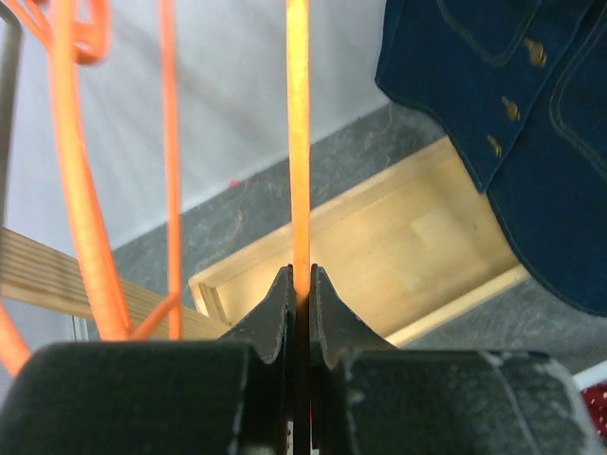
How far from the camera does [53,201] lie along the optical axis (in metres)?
0.588

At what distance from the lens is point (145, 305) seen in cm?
36.6

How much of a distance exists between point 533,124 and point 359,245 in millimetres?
297

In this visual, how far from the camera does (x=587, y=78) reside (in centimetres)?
29.2

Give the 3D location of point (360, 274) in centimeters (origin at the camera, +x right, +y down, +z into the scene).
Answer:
(8.0, 7.1, 57.6)

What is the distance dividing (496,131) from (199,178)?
0.487 meters

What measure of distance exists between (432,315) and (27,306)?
0.695 m

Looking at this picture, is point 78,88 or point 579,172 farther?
point 78,88

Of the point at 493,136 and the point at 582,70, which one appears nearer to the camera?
the point at 582,70

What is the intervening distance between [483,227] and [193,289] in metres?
0.456

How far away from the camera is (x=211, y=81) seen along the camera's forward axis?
0.532 meters

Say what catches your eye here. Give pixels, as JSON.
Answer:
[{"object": "orange hanger", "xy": [298, 142]}]

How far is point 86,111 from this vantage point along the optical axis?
0.492 metres

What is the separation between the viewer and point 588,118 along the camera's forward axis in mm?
307

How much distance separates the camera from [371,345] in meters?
0.074

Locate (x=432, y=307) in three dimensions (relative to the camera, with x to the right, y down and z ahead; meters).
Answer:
(0.178, 0.113, 0.531)

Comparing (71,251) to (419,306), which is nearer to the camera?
(419,306)

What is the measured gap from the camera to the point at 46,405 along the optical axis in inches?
1.22
